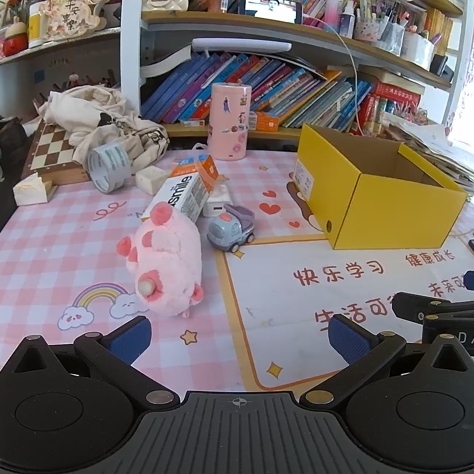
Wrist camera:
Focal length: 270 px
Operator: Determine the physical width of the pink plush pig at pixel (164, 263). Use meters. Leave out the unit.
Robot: 0.09
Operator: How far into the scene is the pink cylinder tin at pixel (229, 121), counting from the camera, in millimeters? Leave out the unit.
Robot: 505
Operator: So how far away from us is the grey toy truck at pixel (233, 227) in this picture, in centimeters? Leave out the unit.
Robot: 32
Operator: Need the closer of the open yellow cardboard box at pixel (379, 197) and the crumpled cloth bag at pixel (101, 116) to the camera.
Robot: open yellow cardboard box
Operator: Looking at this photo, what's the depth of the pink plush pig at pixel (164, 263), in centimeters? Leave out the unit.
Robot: 23
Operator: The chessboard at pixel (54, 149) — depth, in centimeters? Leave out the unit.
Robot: 42
